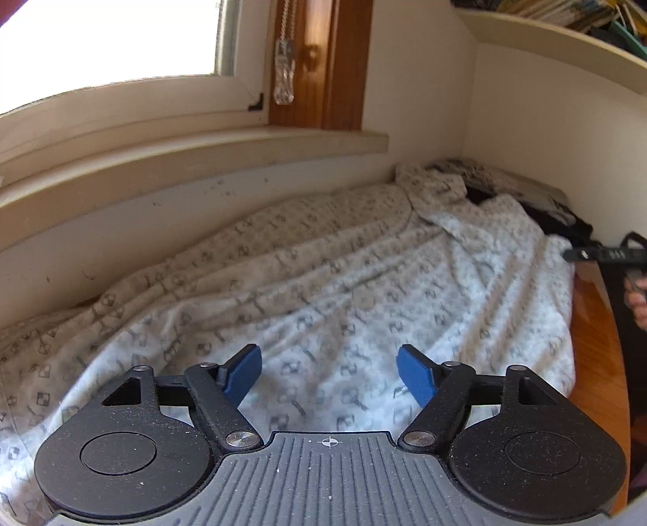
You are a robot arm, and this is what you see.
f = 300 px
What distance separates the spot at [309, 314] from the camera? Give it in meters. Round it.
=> approximately 0.21 meters
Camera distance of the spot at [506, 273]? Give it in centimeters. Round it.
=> approximately 29 centimeters
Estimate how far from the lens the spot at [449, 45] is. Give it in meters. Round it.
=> approximately 0.51 meters
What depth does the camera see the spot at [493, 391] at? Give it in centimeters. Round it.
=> approximately 9 centimeters
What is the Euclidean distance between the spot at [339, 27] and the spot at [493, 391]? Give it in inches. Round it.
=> approximately 15 inches
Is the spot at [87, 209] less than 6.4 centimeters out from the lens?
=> no
